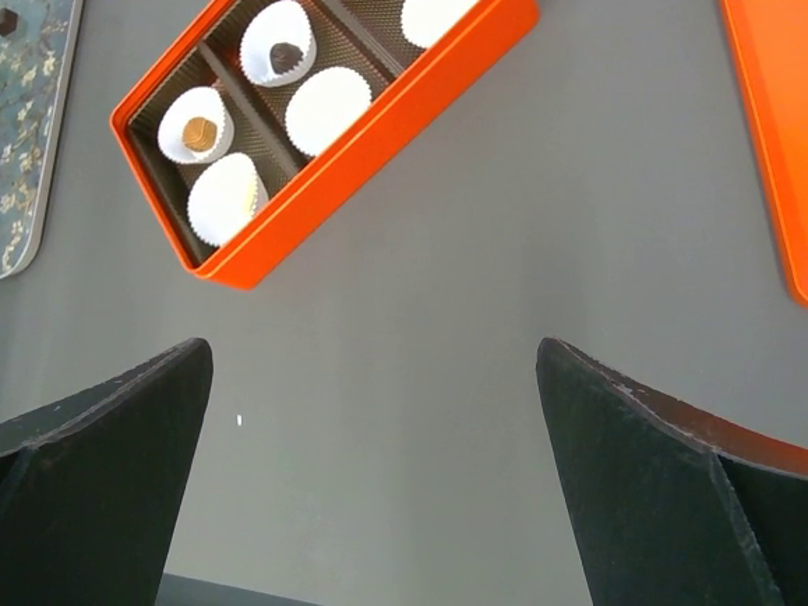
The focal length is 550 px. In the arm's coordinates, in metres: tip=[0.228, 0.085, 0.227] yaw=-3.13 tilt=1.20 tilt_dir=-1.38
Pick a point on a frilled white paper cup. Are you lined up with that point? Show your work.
Frilled white paper cup: at (282, 23)
Where the gripper would land if it went straight down: (524, 400)
Offset right in the image ≈ -0.171 m
Offset up in the image ≈ 0.316 m
Image right, in the arm's axes = (cos(yaw), sin(yaw)) = (cos(-3.13), sin(-3.13)) = (-1.000, -0.012)
Image up, in the arm's axes = (-sin(yaw), cos(yaw)) = (0.012, -1.000)
Move = offset right × image right + offset up × image up = -0.171 × (-1.000, -0.012) + 0.316 × (0.012, -1.000) = (0.175, -0.314) m
Target = tip + move = (0.228, 0.085) + (0.175, -0.314) = (0.403, -0.229) m
Length of the move = √(0.175² + (-0.314)²) = 0.359 m
Lined up (within 0.02 m)? 0.359 ≥ 0.02, so no
